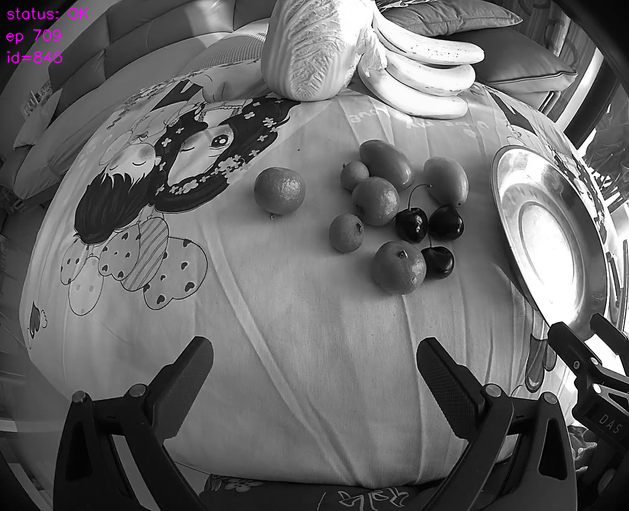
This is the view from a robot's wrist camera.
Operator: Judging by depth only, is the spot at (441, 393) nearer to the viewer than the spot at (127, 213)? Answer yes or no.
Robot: Yes.
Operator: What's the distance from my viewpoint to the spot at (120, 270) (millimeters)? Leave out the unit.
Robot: 177
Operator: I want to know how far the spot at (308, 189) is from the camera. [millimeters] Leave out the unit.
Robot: 194
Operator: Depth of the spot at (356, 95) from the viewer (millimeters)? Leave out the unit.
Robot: 239
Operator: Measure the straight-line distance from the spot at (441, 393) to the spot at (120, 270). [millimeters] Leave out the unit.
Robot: 261
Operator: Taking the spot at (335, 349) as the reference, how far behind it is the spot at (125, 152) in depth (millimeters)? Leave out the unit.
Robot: 69
